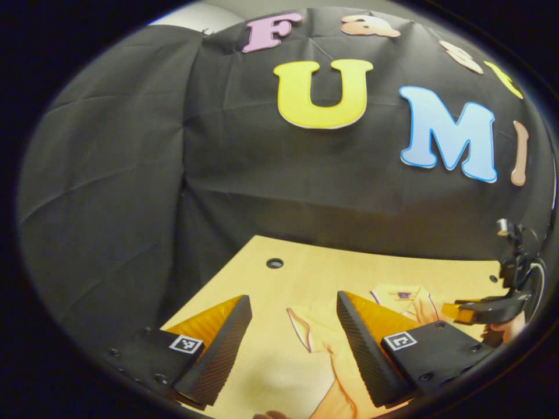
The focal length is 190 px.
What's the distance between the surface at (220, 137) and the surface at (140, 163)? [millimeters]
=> I'd say 411 mm.
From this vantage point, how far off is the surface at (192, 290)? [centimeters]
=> It's 95.5 cm away.
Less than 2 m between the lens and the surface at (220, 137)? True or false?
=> true
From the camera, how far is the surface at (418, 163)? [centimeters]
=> 48.0 cm or so.
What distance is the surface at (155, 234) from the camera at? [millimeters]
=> About 754 mm from the camera.
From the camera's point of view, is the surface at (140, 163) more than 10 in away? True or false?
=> true
